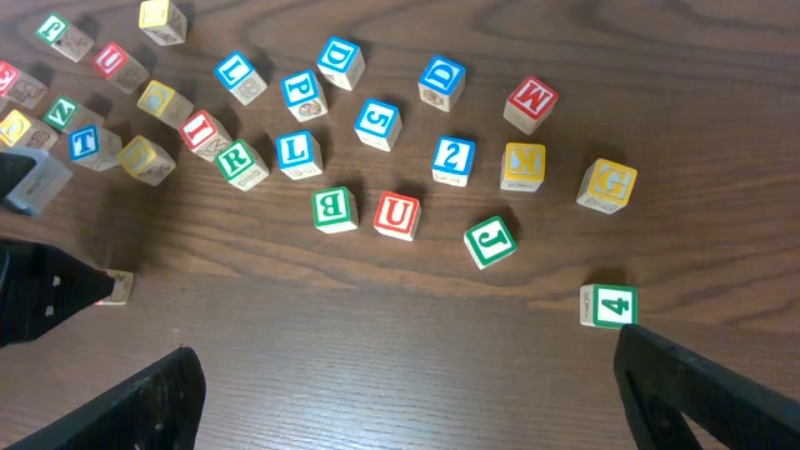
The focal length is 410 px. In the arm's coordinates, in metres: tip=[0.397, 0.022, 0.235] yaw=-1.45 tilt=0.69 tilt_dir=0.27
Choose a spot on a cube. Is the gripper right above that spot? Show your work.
Cube: pixel (609, 176)
Going straight down, the gripper lands at: (433, 341)
Offset right in the picture ≈ 0.136 m
Offset up in the picture ≈ 0.124 m
Picture right, in the arm's axes = (cos(yaw), sin(yaw)) = (cos(-1.45), sin(-1.45)) = (0.121, -0.993)
Picture up, in the arm's axes = (-sin(yaw), cos(yaw)) = (0.993, 0.121)
Move = offset right × picture right + offset up × picture up = 0.136 × (0.121, -0.993) + 0.124 × (0.993, 0.121) = (0.140, -0.120) m
Goal = tip + move = (0.397, 0.022) + (0.140, -0.120) = (0.537, -0.098) m
Length of the move = √(0.140² + (-0.120)²) = 0.184 m
Lined up (within 0.02 m)? 0.184 ≥ 0.02, so no
